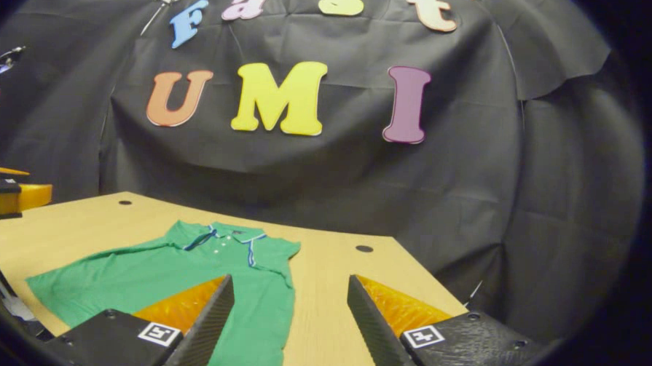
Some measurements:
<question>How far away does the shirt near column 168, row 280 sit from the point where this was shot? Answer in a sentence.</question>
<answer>The camera sees the shirt near column 168, row 280 at a depth of 320 millimeters.</answer>
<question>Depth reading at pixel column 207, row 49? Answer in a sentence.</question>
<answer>The distance between the lens and pixel column 207, row 49 is 766 millimeters.</answer>
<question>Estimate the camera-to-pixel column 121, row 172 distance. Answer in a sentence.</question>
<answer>The camera sees pixel column 121, row 172 at a depth of 762 millimeters.</answer>
